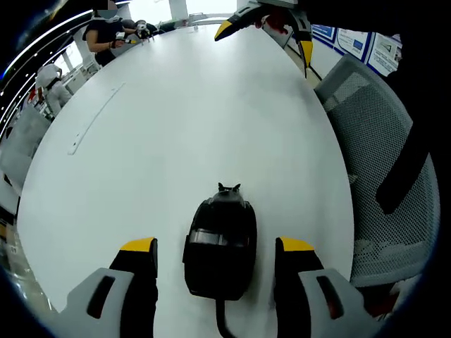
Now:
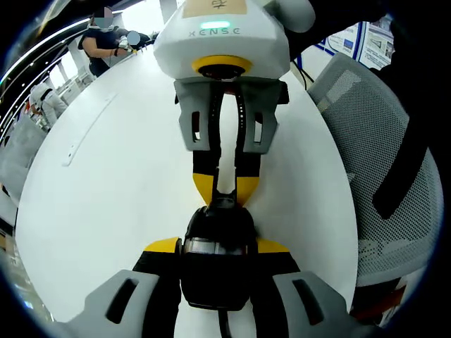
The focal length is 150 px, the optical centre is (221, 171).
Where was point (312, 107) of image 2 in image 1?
[318, 105]
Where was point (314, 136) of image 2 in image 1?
[319, 135]
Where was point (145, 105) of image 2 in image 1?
[151, 95]
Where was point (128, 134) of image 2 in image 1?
[134, 124]
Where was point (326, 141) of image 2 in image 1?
[330, 141]
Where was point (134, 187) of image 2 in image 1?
[138, 177]
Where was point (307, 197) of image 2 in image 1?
[308, 195]
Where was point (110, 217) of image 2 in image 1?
[114, 207]
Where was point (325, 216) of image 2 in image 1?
[324, 215]
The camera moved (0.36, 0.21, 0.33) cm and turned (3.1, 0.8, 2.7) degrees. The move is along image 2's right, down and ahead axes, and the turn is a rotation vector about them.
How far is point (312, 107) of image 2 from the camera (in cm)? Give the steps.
Match in image 1: (318, 105)
Lens distortion: too large to triangulate
Estimated depth: about 27.0 cm
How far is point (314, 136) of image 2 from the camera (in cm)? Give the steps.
Match in image 1: (319, 135)
Lens distortion: too large to triangulate
Estimated depth: about 22.5 cm
